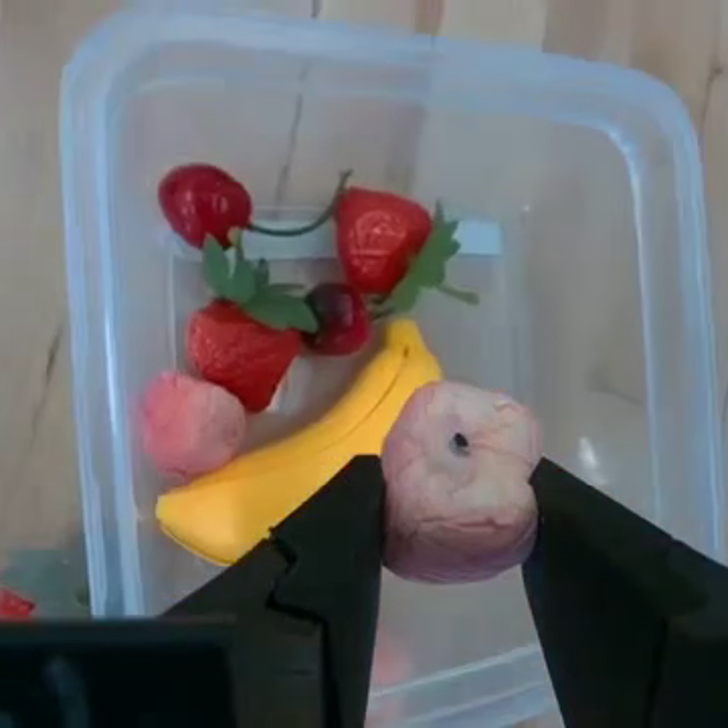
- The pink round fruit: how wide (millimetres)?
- 21 mm
